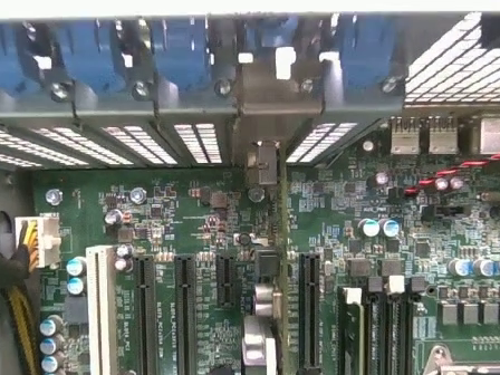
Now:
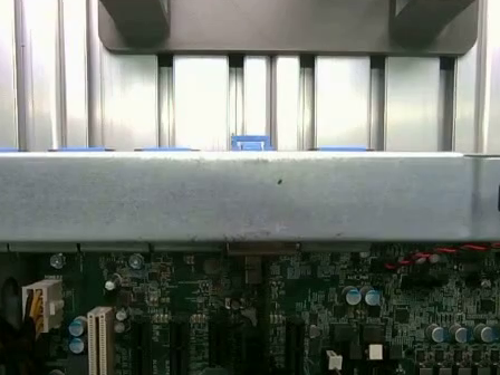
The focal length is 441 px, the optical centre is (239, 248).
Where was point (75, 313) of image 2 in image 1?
[73, 253]
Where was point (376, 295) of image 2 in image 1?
[395, 225]
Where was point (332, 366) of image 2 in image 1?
[350, 300]
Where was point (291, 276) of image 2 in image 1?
[304, 209]
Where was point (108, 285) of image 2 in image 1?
[109, 219]
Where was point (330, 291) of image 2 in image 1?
[346, 225]
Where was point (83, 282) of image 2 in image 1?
[81, 221]
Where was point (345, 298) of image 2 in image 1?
[362, 230]
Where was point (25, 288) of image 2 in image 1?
[18, 219]
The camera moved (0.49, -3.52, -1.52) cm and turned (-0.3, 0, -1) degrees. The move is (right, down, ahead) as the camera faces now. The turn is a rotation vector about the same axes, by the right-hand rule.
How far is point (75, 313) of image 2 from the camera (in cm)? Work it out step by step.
Same point in image 1: (73, 253)
Lens distortion: small
Corrected for the turn = (73, 253) rotated by (0.3, 0, 1) degrees = (73, 248)
Disparity in y = 248 - 313 = -65 px
Pixels from centre = 248 - 248 = 0 px
Depth = (focal length · move down - pixels from centre · move ahead) / disparity = (441 · (-3.52) - 0 · (-1.52)) / (-65) = (-1552.32 - 0) / (-65) = -1552.32 / (-65) = 23.9 cm
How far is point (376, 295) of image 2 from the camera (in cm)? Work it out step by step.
Same point in image 1: (395, 225)
Lens distortion: small
Corrected for the turn = (395, 225) rotated by (0.3, 0, 1) degrees = (395, 225)
Disparity in y = 225 - 295 = -70 px
Pixels from centre = 225 - 248 = -23 px
Depth = (focal length · move down - pixels from centre · move ahead) / disparity = (441 · (-3.52) - (-23) · (-1.52)) / (-70) = (-1552.32 - 34.96) / (-70) = -1587.28 / (-70) = 22.7 cm
